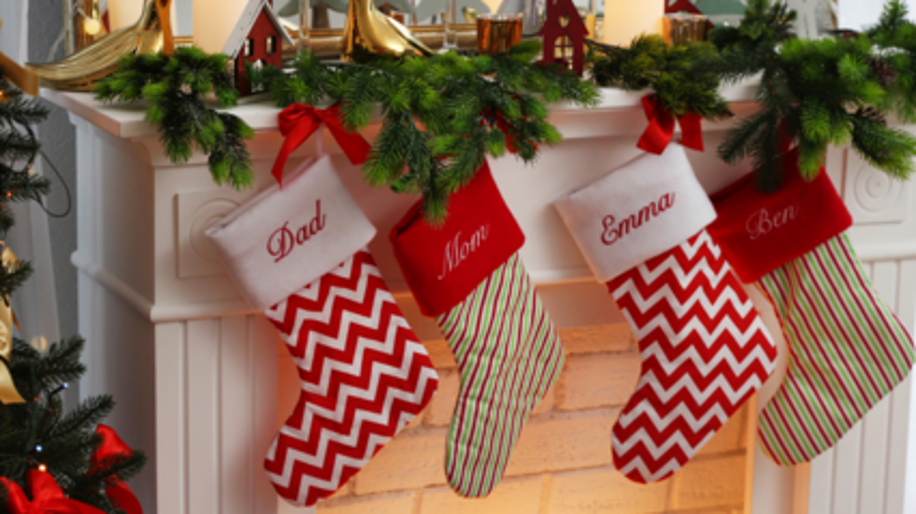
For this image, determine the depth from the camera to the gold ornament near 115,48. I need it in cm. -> 249.1
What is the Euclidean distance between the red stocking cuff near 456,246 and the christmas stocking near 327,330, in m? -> 0.201
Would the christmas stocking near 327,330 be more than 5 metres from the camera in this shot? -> no
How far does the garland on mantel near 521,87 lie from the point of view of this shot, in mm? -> 2546
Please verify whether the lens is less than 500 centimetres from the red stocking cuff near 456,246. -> yes
